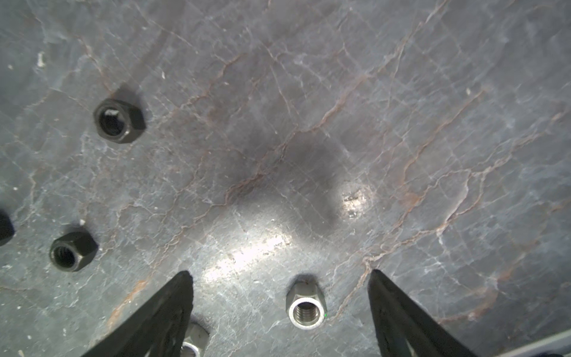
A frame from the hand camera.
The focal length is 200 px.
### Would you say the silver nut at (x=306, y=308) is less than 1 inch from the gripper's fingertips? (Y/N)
N

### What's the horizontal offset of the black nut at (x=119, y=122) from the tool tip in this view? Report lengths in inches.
left 3.6

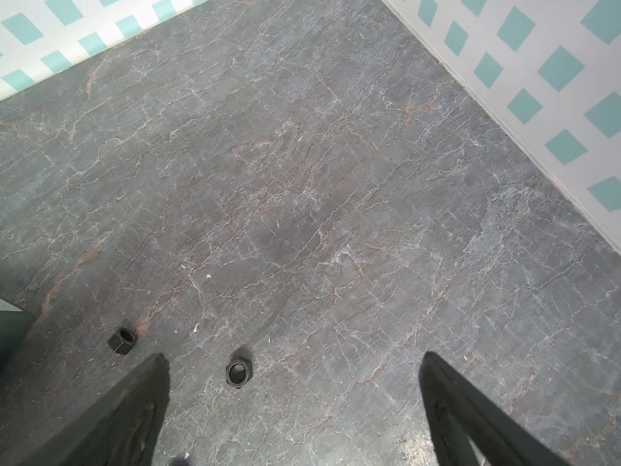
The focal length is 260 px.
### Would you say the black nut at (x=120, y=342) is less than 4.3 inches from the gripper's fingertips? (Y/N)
N

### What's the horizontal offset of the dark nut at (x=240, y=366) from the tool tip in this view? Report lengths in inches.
left 1.8

